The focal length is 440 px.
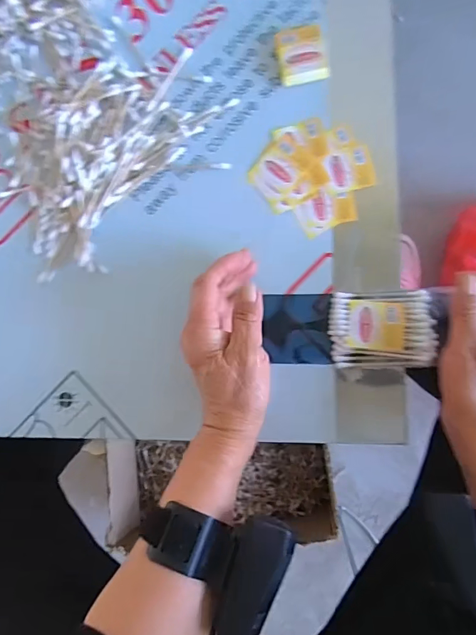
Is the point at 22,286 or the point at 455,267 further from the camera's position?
the point at 455,267

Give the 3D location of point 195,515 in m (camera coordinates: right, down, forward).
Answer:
(-0.027, 0.125, 0.276)

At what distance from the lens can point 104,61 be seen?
41.0cm

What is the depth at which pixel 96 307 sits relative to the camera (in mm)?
396

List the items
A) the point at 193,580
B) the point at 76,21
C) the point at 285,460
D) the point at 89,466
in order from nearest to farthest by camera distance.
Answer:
the point at 193,580 < the point at 76,21 < the point at 285,460 < the point at 89,466

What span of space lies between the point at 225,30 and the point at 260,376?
326mm

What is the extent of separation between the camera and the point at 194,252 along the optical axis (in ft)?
1.324

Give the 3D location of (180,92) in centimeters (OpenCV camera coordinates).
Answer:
(-5.3, -20.8, 40.6)

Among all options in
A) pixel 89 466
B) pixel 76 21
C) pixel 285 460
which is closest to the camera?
pixel 76 21

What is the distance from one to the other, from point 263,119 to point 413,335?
232mm

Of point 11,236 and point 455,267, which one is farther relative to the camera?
point 455,267

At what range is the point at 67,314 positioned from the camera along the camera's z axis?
0.396 metres

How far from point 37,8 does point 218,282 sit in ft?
1.048

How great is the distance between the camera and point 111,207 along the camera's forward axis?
39.9 cm

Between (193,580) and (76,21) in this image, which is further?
(76,21)

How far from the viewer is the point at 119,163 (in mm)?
397

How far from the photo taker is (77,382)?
0.393m

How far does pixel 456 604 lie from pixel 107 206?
0.399m

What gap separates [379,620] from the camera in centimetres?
34.6

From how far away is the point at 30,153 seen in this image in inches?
16.23

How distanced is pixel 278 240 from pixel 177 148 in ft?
0.413

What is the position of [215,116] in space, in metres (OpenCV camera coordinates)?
(-0.021, -0.184, 0.401)
